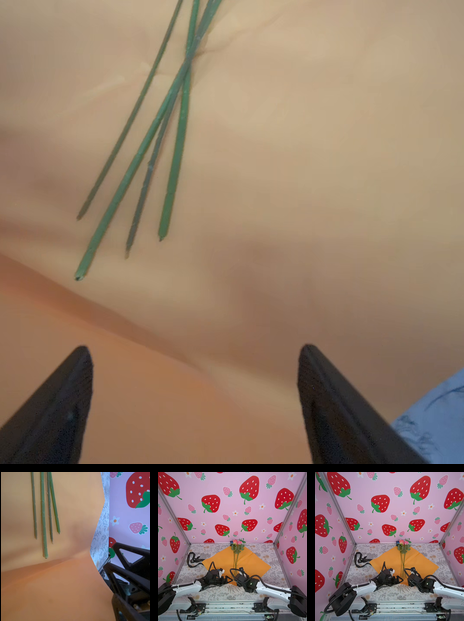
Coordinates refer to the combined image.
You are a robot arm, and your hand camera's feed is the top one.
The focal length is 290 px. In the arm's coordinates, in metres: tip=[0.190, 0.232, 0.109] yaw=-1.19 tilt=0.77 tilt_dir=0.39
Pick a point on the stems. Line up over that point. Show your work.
Stems: at (179, 148)
Spot straight below the gripper: (195, 328)
Gap right in the image ≈ -0.011 m
Gap up in the image ≈ 0.115 m
Image right, in the arm's axes = (cos(yaw), sin(yaw)) = (cos(-1.19), sin(-1.19)) = (0.372, -0.928)
Image up, in the arm's axes = (-sin(yaw), cos(yaw)) = (0.928, 0.372)
Move = gap right · image right + gap up · image up = -0.011 · (0.372, -0.928) + 0.115 · (0.928, 0.372) = (0.103, 0.053) m
New position = tip + move = (0.190, 0.232) + (0.103, 0.053) = (0.293, 0.285) m
Distance to move = √(0.103² + 0.053²) = 0.116 m
Lined up to begin with (within 0.02 m)? 0.116 ≥ 0.02, so no
